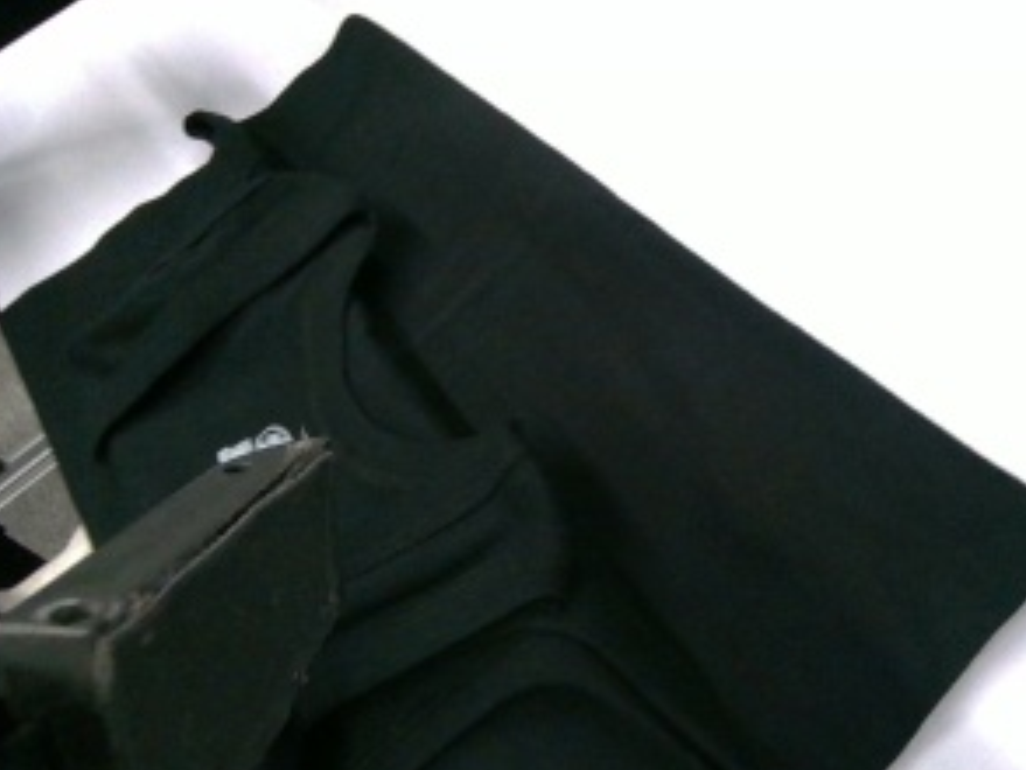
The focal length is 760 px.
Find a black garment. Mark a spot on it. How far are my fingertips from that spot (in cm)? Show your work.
Where the fingertips would meet: pixel (692, 465), depth ≈ 11.2 cm
Black garment: pixel (688, 561), depth ≈ 19.8 cm
Ahead = object depth - fingertip depth = 19.8 - 11.2 = 8.6 cm
Right of the fingertips ≈ 0.6 cm
Down from the fingertips ≈ 3.1 cm
Total distance = sqrt(ahead^2 + right^2 + down^2) = sqrt(8.6^2 + 0.6^2 + 3.1^2) = 9.2 cm
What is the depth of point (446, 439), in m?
0.22
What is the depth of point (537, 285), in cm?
25.5
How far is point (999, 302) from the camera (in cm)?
21.5
